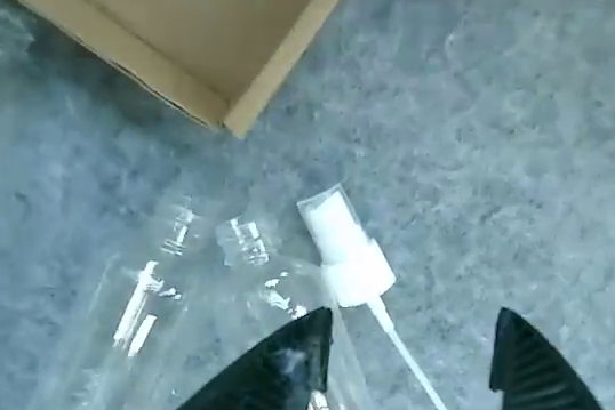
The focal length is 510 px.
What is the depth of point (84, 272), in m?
0.192
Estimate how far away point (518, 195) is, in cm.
19.6
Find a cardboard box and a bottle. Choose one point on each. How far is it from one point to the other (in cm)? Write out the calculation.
Cardboard box: pixel (209, 29), depth ≈ 17.2 cm
Bottle: pixel (112, 353), depth ≈ 20.1 cm
Gap across the image ≈ 12.4 cm
Depth gap = 20.1 − 17.2 = 2.9 cm
Total distance = √(gap across the image² + depth gap²) = √(12.4² + 2.9²) = 12.7 cm
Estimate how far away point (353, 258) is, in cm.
17.8
